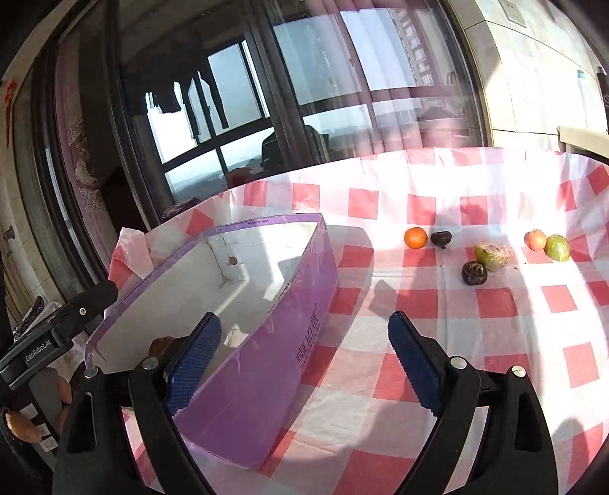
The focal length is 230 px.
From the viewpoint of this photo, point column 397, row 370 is 206 mm away.
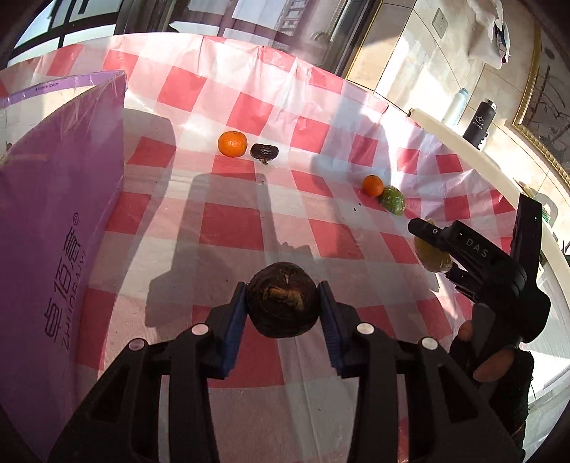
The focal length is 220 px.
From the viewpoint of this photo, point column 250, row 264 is 175 mm away.
